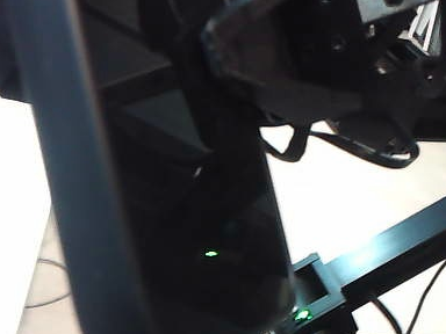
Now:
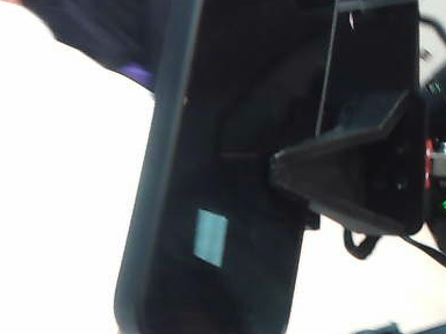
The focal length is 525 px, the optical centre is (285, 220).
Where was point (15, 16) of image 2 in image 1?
out of view
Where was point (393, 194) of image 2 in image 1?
moved
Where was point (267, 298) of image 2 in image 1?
moved
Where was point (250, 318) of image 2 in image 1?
moved
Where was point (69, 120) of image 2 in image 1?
out of view
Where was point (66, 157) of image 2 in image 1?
out of view
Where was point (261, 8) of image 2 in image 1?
out of view
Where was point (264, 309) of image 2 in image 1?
moved
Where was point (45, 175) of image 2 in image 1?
out of view
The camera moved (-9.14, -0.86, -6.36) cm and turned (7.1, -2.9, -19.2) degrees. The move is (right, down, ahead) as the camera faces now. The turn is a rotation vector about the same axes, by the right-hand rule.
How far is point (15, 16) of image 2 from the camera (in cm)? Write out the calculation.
Same point in image 1: out of view, so can't triangulate
Depth ≈ 76.8 cm
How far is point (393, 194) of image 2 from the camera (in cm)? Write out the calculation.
Same point in image 1: it moved, so can't triangulate
Depth ≈ 22.3 cm
